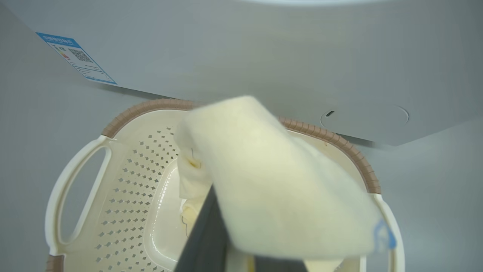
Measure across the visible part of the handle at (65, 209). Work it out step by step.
Actual span ≈ 10.4 cm
Edge pixels: (49, 248), (96, 139)
Apparent span = √((96 − 49)² + (248 − 139)²) = 119 px
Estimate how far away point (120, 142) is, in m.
0.216
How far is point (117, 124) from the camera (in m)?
0.204
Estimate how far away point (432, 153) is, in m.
0.399
